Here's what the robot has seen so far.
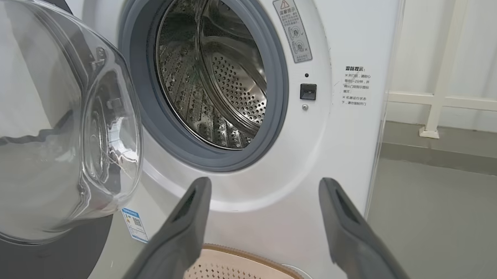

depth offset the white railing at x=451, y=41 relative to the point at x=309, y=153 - 60 centimetres
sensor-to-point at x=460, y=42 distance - 105 centimetres
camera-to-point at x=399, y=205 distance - 84 centimetres
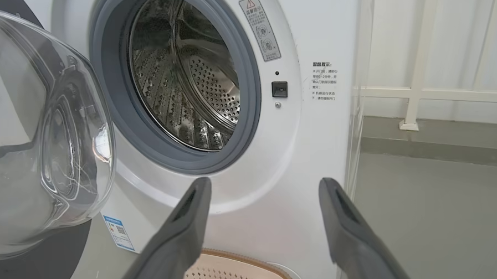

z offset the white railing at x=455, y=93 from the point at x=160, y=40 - 31 centimetres
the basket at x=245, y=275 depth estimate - 52 centimetres
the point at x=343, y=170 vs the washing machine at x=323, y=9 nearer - the washing machine at x=323, y=9
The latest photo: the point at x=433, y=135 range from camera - 109 centimetres
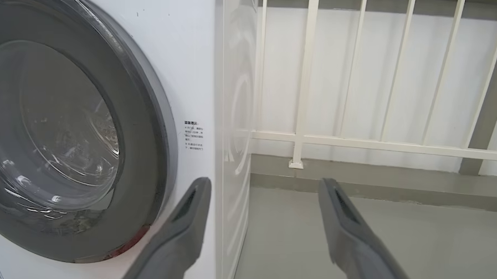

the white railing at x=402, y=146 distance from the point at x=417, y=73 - 35 centimetres
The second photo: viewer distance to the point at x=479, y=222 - 72 centimetres
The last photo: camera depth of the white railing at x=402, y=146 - 131 centimetres
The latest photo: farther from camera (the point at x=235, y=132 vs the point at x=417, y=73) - the point at x=417, y=73
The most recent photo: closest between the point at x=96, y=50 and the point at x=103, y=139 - the point at x=96, y=50
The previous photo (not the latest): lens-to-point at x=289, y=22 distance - 33 centimetres
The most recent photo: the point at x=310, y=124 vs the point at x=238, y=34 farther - the point at x=310, y=124
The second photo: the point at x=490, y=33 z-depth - 99 centimetres
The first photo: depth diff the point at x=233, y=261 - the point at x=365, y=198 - 16 centimetres
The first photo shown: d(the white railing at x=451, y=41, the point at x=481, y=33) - 13 centimetres
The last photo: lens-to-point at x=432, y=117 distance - 128 centimetres
